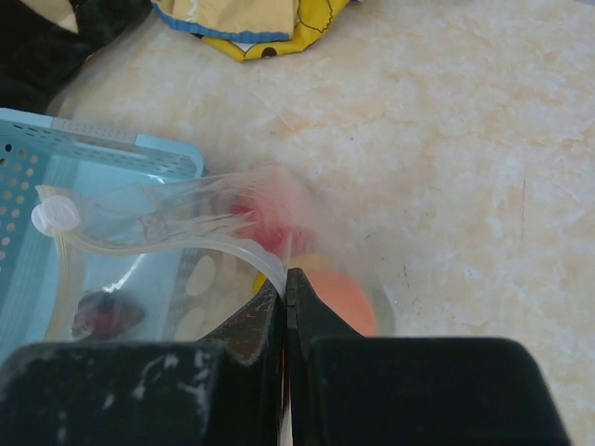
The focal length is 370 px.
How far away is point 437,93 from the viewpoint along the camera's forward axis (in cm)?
40.7

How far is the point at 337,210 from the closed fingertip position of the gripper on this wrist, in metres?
0.246

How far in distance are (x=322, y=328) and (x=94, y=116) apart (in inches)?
16.85

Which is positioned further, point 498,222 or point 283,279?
point 498,222

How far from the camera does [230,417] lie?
3.5 cm

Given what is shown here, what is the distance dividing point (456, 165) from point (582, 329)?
208 mm

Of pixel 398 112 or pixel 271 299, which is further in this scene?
pixel 398 112

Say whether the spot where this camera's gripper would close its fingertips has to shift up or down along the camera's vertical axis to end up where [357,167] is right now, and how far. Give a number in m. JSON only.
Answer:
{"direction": "up", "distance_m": 0.083}

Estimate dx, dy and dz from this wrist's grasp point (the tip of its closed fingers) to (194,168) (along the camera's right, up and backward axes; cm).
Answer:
(-9.0, 7.3, -18.5)

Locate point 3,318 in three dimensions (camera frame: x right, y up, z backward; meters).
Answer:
(-0.302, -0.095, -0.370)

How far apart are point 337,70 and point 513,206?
9.63 inches

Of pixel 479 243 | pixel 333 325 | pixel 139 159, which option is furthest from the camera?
pixel 479 243

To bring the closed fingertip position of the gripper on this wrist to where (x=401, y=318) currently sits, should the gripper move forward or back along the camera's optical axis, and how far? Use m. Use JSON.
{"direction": "forward", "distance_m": 0.219}

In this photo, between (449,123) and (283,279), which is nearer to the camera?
(283,279)

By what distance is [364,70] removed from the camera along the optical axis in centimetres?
41.3

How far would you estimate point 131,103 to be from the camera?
412 mm

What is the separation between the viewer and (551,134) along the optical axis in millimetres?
397

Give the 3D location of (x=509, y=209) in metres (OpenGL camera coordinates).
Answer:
(0.226, 0.018, -0.384)

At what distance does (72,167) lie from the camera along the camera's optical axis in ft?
1.307

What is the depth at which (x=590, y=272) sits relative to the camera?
0.372 meters

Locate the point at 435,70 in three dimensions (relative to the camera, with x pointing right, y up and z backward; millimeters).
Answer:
(157, 178, -411)

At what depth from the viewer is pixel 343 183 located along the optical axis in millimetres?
392

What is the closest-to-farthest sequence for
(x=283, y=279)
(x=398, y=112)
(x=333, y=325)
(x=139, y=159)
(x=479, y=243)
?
1. (x=333, y=325)
2. (x=283, y=279)
3. (x=139, y=159)
4. (x=479, y=243)
5. (x=398, y=112)

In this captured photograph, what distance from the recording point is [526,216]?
1.255 ft

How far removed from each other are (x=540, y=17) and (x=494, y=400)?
1.765 ft

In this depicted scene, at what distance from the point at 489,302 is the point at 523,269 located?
5.1 centimetres

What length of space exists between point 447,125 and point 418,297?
0.191m
